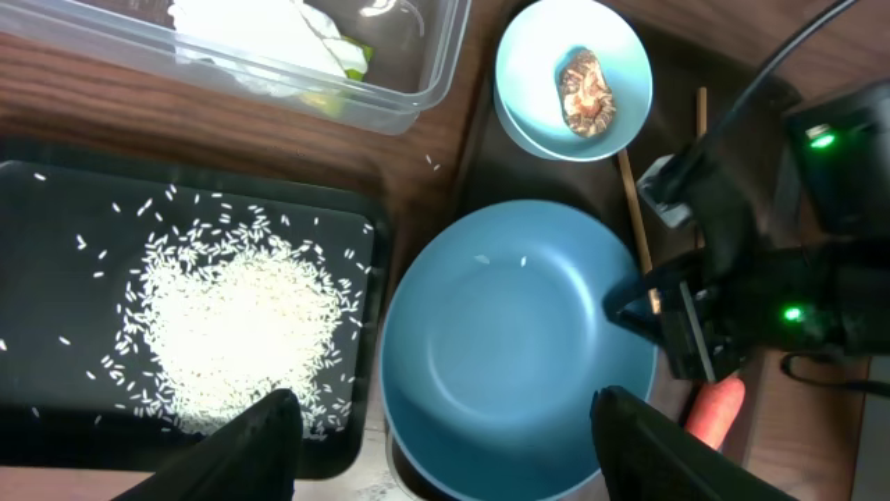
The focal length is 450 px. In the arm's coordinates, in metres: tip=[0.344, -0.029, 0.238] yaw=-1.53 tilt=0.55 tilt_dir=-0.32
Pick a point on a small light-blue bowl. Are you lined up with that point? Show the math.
Small light-blue bowl: pixel (561, 27)
Going straight down, the gripper lands at: (375, 315)
Offset right in the picture ≈ 0.138 m
Offset up in the picture ≈ 0.226 m
Picture right, in the arm's axes = (cos(yaw), sin(yaw)) = (cos(-1.53), sin(-1.53)) = (0.041, -0.999)
Picture up, in the arm's axes = (-sin(yaw), cos(yaw)) = (0.999, 0.041)
Move = offset right × picture right + offset up × picture up = 0.138 × (0.041, -0.999) + 0.226 × (0.999, 0.041) = (0.231, -0.129) m
Target = tip + move = (0.344, -0.029) + (0.231, -0.129) = (0.575, -0.158) m
Distance to move = √(0.231² + (-0.129)²) = 0.265 m
Lined up (within 0.02 m)? 0.265 ≥ 0.02, so no
